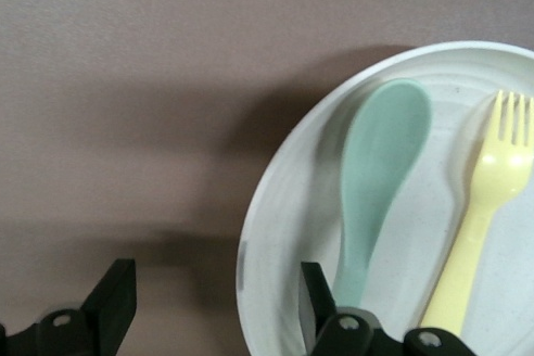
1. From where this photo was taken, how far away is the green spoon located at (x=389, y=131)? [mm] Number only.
186
